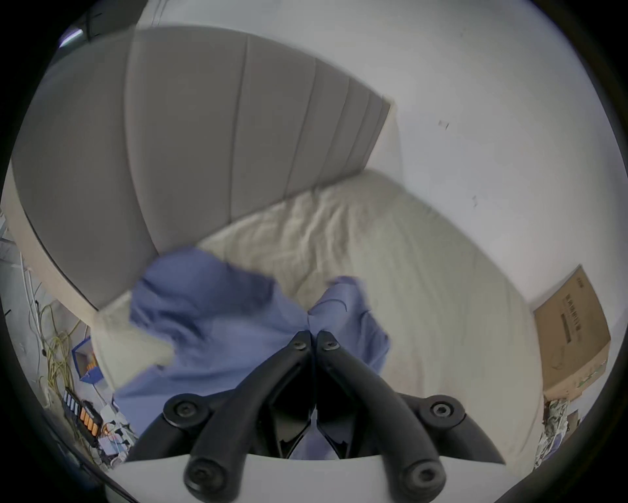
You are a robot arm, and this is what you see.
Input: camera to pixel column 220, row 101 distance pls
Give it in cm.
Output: About 17.7 centimeters.
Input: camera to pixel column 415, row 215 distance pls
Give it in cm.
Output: About 66.6 centimeters.
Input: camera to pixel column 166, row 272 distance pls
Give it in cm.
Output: About 22.6 centimeters.
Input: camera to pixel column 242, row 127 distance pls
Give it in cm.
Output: About 23.7 centimeters.
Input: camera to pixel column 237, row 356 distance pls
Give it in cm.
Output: About 19.5 centimeters.
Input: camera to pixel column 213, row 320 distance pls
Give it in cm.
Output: About 21.2 centimeters.
